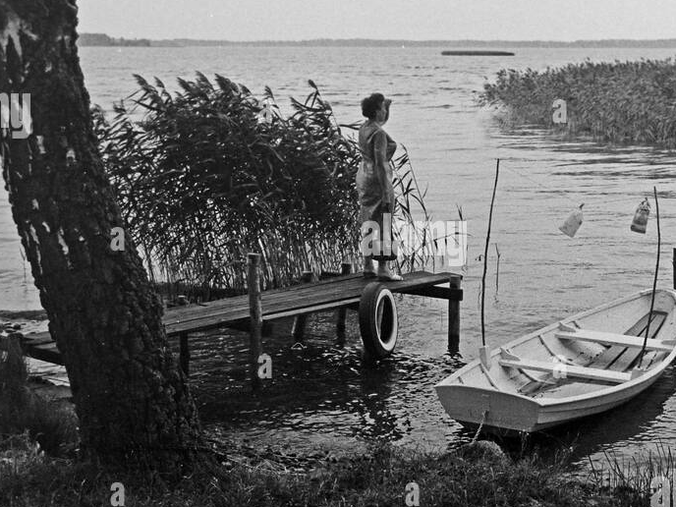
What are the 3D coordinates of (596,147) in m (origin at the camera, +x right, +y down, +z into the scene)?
(10.58, -4.32, 45.91)

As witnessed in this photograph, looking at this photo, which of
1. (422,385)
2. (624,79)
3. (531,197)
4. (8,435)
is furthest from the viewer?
(624,79)

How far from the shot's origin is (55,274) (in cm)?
811

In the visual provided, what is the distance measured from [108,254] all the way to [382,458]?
111 inches

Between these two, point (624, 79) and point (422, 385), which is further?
point (624, 79)

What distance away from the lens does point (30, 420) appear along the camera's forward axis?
10.7 m

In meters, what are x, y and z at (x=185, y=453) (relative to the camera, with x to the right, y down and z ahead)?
(-1.14, 1.49, 8.52)

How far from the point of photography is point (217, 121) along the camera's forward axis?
58.1 ft

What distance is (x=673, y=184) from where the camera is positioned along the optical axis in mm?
34923

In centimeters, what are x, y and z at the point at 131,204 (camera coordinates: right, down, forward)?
(-317, -74, 1775)

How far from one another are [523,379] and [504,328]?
5.27 m

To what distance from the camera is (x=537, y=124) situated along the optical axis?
59211 millimetres

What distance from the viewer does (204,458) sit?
864cm

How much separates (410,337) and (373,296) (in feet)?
9.11

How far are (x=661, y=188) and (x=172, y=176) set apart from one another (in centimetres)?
2090

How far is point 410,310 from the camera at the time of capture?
1999cm

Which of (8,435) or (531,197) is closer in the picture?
(8,435)

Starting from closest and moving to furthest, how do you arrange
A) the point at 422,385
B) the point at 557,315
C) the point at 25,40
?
the point at 25,40
the point at 422,385
the point at 557,315

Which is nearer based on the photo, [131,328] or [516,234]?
[131,328]

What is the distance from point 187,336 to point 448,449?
168 inches

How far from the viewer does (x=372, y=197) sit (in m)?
15.4

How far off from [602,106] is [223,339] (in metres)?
35.8

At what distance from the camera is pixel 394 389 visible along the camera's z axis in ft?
48.6
